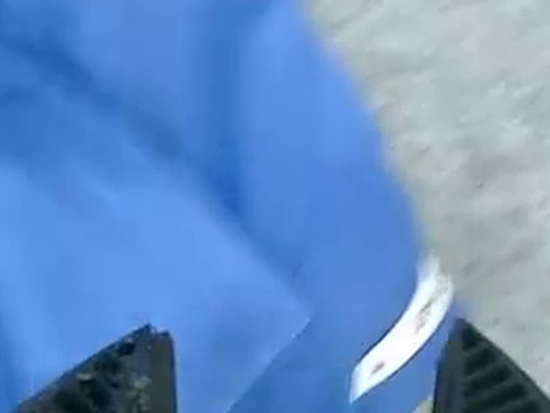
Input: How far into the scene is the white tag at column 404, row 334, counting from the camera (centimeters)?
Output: approximately 22.6cm
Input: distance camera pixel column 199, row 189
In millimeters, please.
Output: approximately 195mm
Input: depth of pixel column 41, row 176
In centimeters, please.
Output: approximately 18.2cm
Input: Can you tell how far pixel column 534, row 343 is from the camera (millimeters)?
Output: approximately 244mm
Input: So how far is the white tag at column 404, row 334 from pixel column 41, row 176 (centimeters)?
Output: approximately 10.5cm
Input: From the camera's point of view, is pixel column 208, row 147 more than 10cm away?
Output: yes
